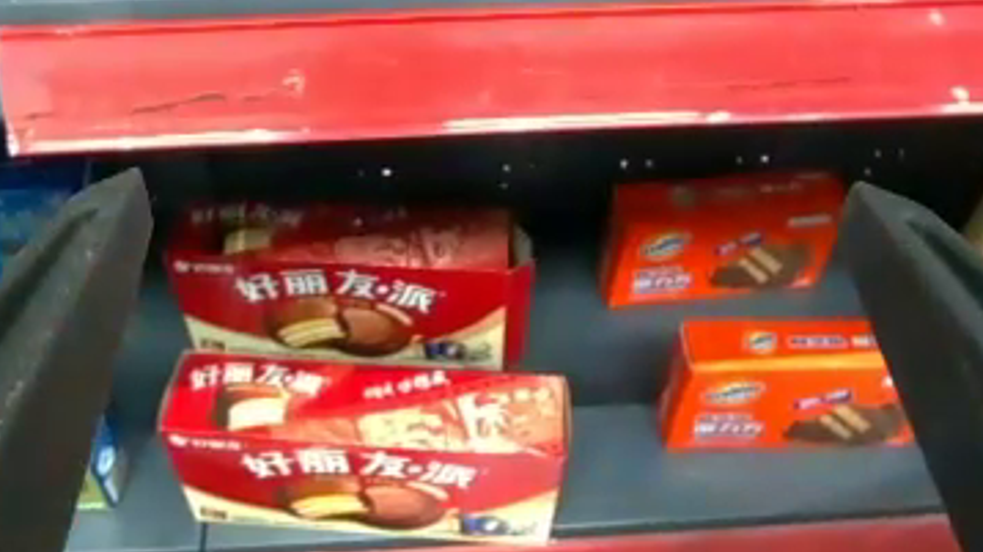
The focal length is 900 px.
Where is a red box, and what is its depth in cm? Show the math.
Location: (317, 443)
Opposite edges: (162, 433), (565, 461)
Apparent size = √((565 - 162)² + (461 - 433)²) = 404 px
True size ≈ 23.4 cm
Depth = focal length × true size / apparent size = 900 × 23.4 / 404 = 52.1 cm
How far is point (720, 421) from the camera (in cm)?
61.5
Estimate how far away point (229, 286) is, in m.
0.628
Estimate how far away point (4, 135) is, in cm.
29.7
